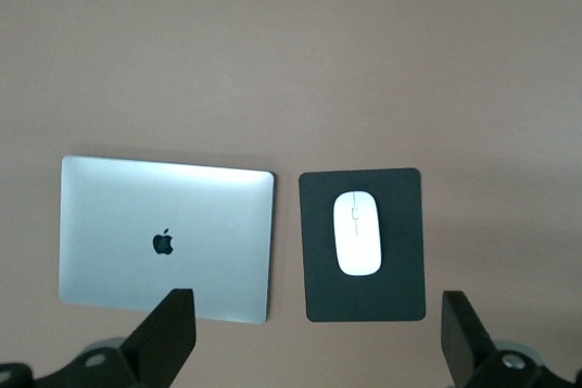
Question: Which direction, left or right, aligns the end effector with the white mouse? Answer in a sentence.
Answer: The side of the gripper that the white mouse is on is the right.

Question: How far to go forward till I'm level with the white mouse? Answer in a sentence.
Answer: The forward distance from the fingertips along the gripper's pointing direction to the white mouse is 0.381 m.

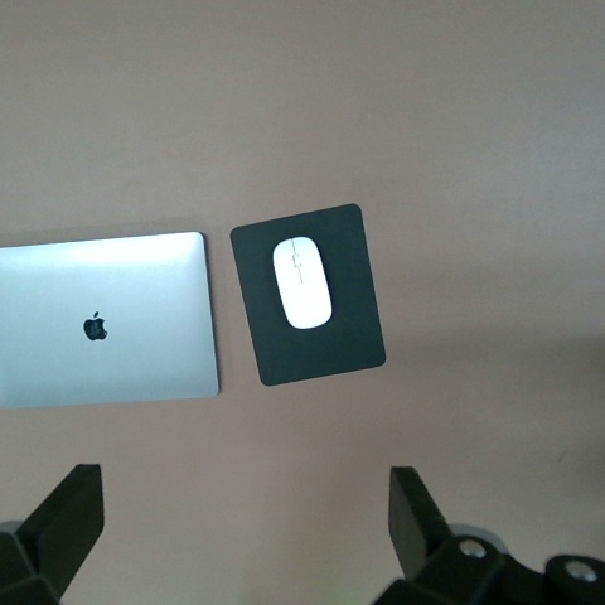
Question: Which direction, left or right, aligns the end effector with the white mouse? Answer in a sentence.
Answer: The side of the gripper that the white mouse is on is the right.

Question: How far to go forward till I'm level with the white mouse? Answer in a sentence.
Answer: The forward distance from the fingertips along the gripper's pointing direction to the white mouse is 0.435 m.

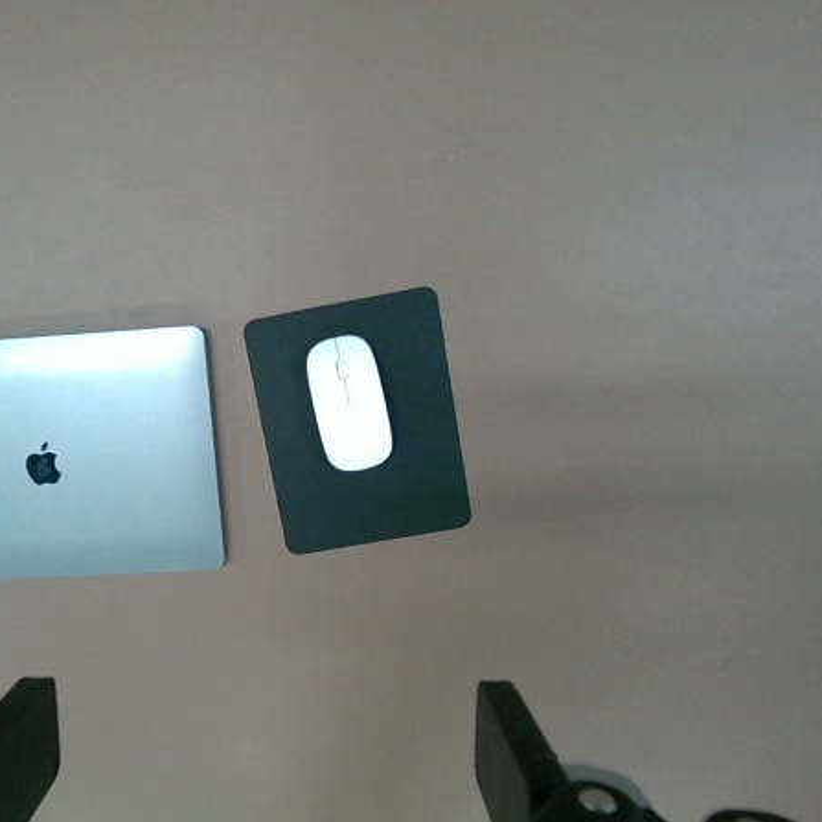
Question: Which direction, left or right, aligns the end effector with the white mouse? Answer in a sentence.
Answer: The side of the gripper that the white mouse is on is the right.

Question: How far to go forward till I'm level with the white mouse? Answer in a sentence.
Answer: The forward distance from the fingertips along the gripper's pointing direction to the white mouse is 0.428 m.

